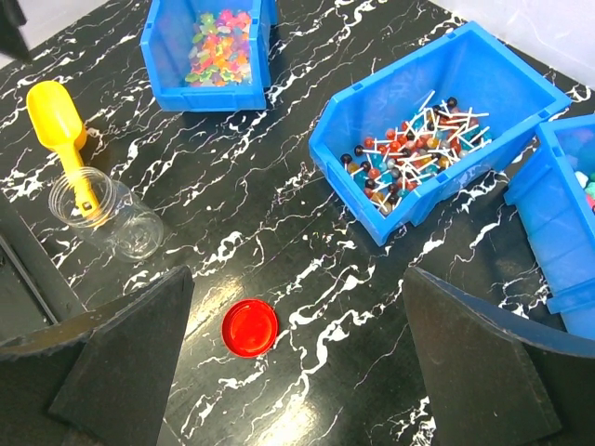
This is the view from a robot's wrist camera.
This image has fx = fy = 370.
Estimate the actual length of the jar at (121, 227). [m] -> 0.137 m
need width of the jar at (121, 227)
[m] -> 0.070 m
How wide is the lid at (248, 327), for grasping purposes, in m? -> 0.065 m
